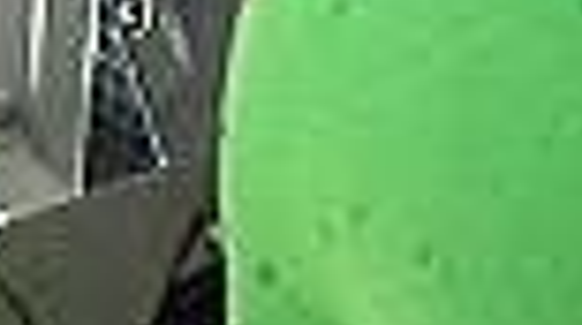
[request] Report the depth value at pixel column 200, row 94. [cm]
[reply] ~70.1 centimetres
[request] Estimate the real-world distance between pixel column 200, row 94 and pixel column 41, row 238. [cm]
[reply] ~45.5 centimetres
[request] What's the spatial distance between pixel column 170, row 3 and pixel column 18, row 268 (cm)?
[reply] ~53.9 centimetres
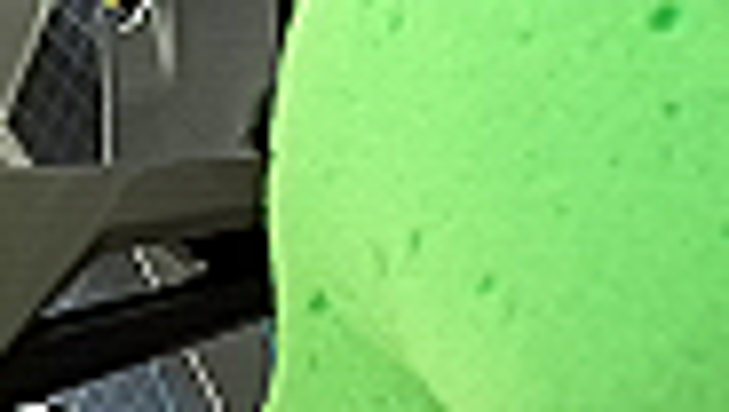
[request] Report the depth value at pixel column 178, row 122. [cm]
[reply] ~64.7 centimetres
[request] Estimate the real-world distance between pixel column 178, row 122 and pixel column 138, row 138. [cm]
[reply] ~5.6 centimetres
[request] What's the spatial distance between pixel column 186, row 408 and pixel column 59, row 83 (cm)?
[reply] ~57.7 centimetres
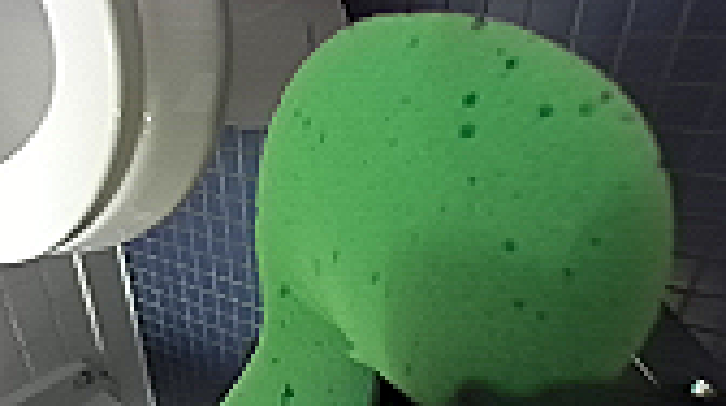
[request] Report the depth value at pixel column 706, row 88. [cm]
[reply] ~42.7 centimetres
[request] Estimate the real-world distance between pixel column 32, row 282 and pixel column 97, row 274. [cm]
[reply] ~13.4 centimetres
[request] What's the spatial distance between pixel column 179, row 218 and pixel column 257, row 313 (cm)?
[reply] ~28.2 centimetres
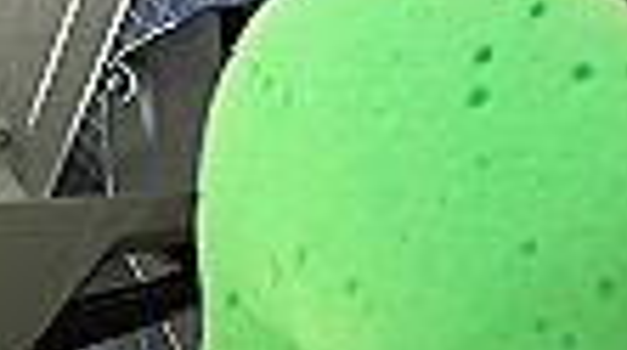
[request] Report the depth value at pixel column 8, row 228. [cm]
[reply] ~20.2 centimetres
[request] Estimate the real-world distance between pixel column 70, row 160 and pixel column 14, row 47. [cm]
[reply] ~27.9 centimetres
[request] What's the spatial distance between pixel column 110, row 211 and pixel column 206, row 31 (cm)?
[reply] ~44.1 centimetres
